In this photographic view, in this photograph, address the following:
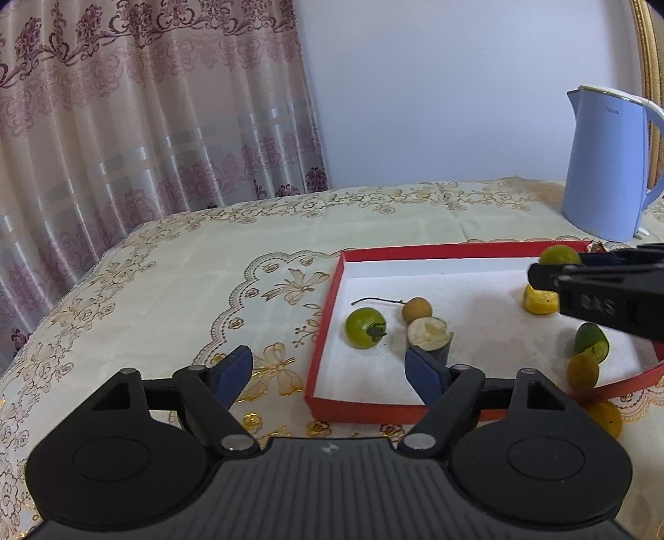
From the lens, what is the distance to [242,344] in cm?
28.8

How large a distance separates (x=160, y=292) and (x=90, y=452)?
390 millimetres

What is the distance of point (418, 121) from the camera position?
101.9 centimetres

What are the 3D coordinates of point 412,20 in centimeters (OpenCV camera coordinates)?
(29.0, -89.1, 78.4)

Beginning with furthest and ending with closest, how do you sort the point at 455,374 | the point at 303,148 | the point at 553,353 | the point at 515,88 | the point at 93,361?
the point at 303,148 > the point at 515,88 > the point at 93,361 > the point at 553,353 > the point at 455,374

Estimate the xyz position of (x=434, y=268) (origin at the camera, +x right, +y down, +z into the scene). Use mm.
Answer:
(114, -9, 324)

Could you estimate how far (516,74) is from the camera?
747 millimetres

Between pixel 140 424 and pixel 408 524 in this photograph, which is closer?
pixel 408 524

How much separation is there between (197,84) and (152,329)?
790 millimetres

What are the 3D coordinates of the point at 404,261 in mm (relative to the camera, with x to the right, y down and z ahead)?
(80, -16, 329)

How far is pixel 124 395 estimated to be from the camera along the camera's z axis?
7.7 centimetres

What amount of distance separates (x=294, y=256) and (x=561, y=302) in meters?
0.34

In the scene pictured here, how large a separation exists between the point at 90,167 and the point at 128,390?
0.86 m

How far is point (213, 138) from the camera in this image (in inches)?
33.72

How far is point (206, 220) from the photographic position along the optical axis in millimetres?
601

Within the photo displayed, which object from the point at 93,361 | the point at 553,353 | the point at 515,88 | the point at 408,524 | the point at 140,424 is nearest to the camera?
the point at 408,524

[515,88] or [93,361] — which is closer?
[93,361]

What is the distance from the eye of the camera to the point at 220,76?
2.620 ft

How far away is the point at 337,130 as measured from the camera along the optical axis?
118.3cm

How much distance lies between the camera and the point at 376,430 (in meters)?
0.20

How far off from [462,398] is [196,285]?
38.3cm

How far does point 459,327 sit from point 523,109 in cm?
100.3
